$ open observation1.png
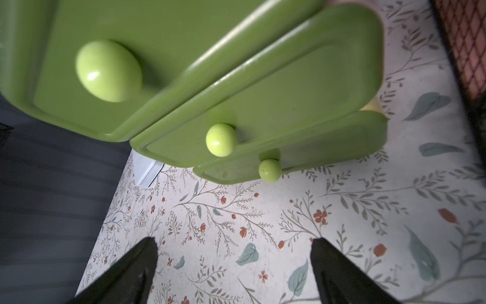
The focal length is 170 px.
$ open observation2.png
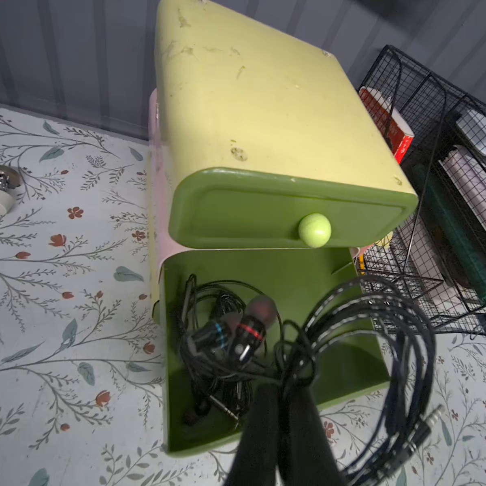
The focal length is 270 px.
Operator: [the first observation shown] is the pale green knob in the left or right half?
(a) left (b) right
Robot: (a)
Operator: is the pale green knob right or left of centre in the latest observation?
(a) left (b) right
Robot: (b)
